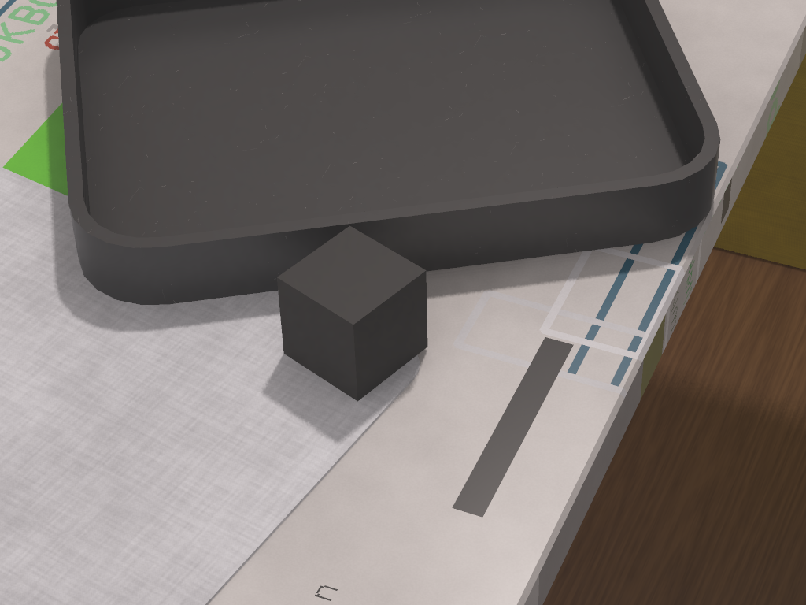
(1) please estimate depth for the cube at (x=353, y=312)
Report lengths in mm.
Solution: 771 mm
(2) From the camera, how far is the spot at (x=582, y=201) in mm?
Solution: 840 mm
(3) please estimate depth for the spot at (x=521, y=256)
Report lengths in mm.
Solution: 856 mm
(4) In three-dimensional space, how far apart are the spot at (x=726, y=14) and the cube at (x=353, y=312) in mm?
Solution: 328 mm
